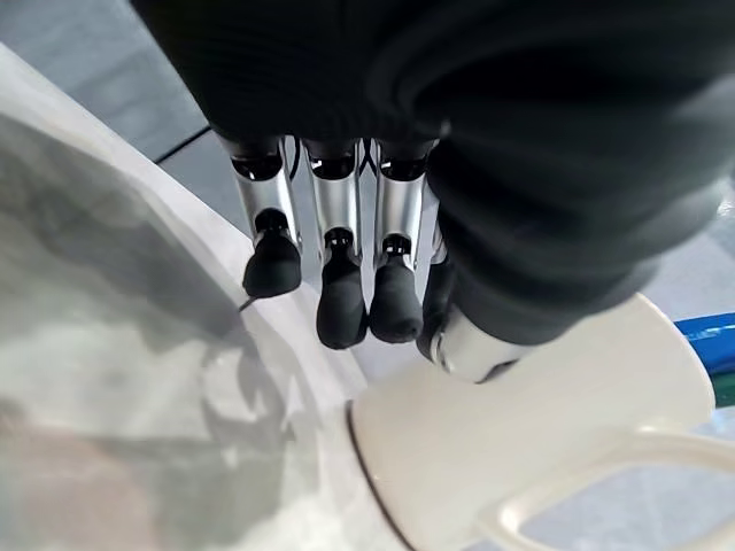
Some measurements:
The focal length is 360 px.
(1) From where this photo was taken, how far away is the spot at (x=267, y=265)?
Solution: 0.126 meters, roughly.
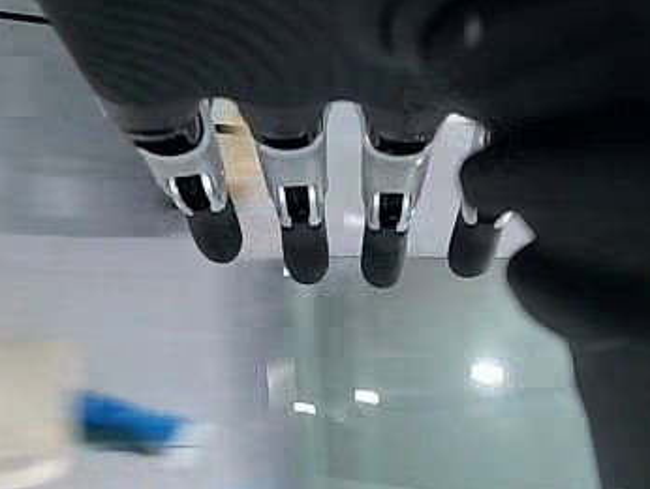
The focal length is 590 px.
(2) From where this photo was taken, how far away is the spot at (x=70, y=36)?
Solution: 0.088 meters, roughly.
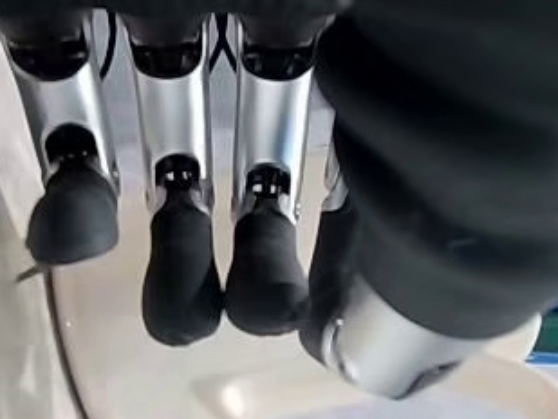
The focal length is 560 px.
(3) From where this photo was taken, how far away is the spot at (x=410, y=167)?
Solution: 0.071 meters, roughly.
